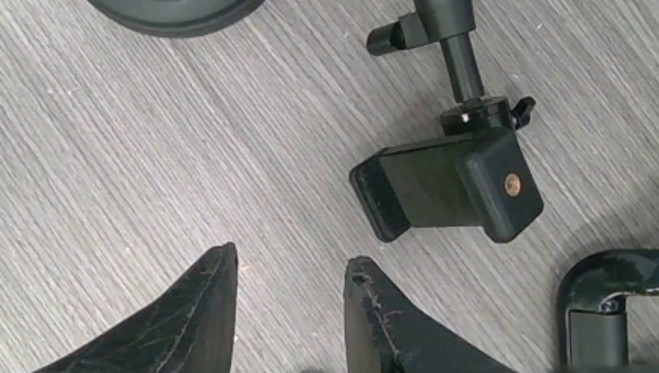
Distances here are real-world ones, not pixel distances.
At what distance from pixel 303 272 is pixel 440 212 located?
7.2 centimetres

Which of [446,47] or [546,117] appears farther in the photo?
[546,117]

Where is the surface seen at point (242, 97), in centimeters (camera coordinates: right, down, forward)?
(-4.0, -4.1, 29.7)

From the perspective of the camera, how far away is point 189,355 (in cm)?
8.7

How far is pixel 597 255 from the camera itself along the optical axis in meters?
0.275

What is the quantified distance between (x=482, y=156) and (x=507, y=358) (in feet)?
0.382

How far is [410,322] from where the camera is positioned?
10.0cm

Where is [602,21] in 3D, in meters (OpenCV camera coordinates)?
(0.121, -0.073, 0.295)

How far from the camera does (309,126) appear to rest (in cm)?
29.7

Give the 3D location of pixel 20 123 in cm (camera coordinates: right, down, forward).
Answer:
(-14.5, -3.0, 29.9)

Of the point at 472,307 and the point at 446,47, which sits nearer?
the point at 446,47

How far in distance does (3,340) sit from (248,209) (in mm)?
132

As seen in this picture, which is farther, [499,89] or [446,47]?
[499,89]

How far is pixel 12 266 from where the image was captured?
29.8 centimetres

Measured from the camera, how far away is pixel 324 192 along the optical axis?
0.296 meters

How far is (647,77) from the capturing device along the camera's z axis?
0.967 feet

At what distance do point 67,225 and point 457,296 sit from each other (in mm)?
182

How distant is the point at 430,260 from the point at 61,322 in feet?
0.566

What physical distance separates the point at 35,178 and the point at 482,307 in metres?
0.214

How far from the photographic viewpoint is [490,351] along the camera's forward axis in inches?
11.62

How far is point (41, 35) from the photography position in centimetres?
29.9
